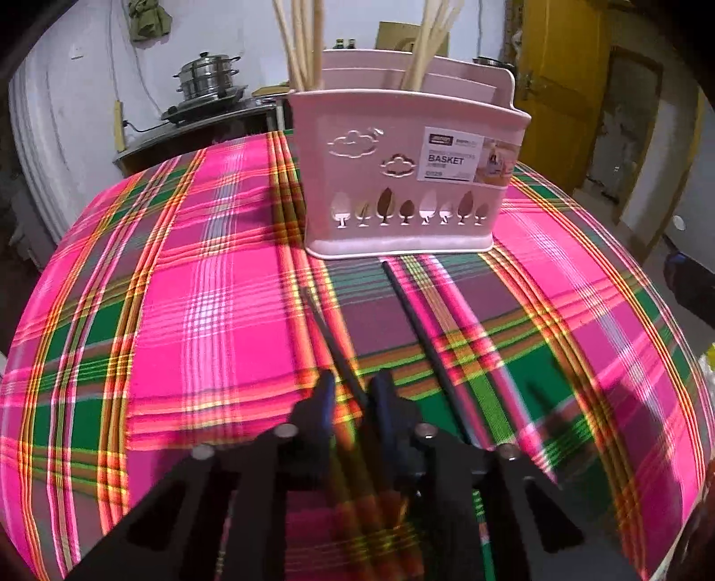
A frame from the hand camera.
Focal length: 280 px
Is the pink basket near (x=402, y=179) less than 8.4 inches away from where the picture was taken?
Yes
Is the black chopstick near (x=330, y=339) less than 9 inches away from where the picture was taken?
Yes
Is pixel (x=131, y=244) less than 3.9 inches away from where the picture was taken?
No
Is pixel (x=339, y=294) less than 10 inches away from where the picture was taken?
Yes
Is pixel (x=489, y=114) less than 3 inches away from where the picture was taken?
No
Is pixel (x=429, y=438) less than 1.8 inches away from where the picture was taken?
No
